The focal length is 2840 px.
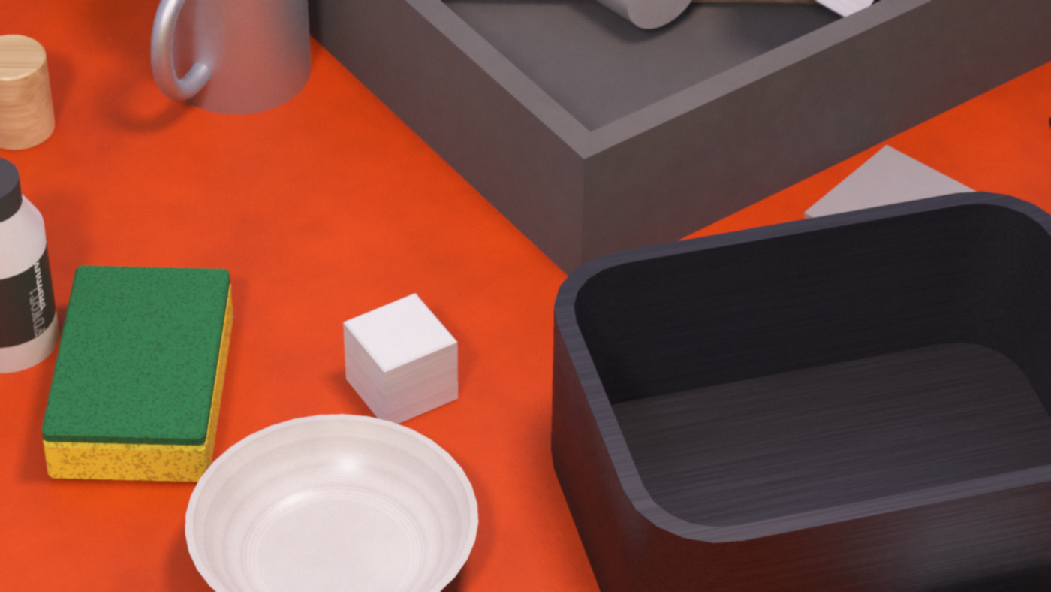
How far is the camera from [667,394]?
3.990ft

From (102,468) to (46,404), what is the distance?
0.035 metres

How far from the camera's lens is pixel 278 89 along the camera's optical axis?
4.450 feet

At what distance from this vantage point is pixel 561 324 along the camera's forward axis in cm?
113.0

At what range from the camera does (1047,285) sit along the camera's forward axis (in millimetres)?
1185

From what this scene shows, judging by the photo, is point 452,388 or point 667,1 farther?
point 667,1

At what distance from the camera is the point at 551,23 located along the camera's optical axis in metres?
1.408

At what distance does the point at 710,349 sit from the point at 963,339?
11.9cm

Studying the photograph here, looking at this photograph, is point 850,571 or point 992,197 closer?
point 850,571

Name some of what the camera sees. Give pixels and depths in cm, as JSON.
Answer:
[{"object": "bowl", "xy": [332, 510], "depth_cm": 116.3}, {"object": "cube", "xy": [401, 360], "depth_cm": 118.4}]

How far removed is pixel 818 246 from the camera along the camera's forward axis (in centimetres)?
118.1

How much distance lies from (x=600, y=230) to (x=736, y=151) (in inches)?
3.02

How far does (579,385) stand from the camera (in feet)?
3.637

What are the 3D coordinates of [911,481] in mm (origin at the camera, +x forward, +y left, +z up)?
(1180, -161, -77)

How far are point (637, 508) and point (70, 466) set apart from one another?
25.8cm

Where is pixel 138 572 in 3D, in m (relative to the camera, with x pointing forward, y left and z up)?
(1.143, 0.156, -0.112)

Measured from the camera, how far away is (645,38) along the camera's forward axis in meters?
1.400
